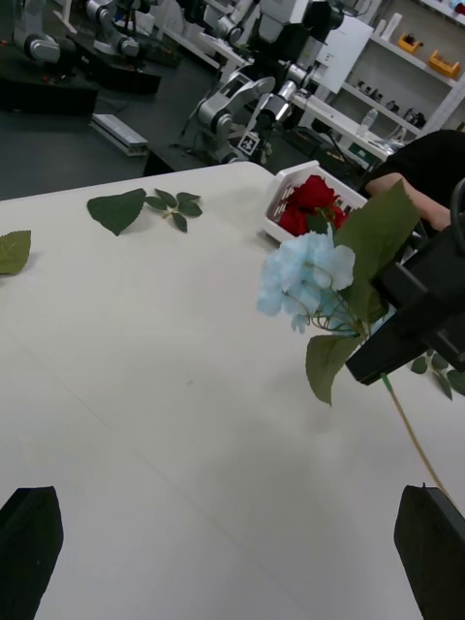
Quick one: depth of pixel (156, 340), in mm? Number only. 435
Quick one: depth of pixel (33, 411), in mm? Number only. 316
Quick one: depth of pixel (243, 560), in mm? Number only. 304
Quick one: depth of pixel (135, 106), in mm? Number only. 3328
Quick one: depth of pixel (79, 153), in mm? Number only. 2327
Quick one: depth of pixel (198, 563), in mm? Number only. 288
